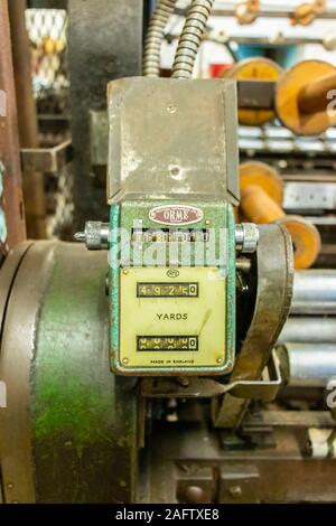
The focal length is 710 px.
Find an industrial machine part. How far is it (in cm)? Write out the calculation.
Pixel: (173, 224)
Opposite edges: (173, 81), (173, 374)
Size in pixels = 374 - 81 = 293 px
Physical size ≈ 25.2 cm
Depth = focal length * physical size / size in pixels = 710 * 25.2 / 293 = 61.1 cm
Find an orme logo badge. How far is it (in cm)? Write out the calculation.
Pixel: (176, 215)
Opposite edges: (149, 214), (203, 215)
Size in pixels = sqrt((203 - 149)^2 + (215 - 214)^2) = 54 px
Physical size ≈ 4.6 cm
Depth = focal length * physical size / size in pixels = 710 * 4.6 / 54 = 60.5 cm
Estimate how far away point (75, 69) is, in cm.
82.7
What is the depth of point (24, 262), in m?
0.703
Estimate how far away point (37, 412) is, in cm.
65.2
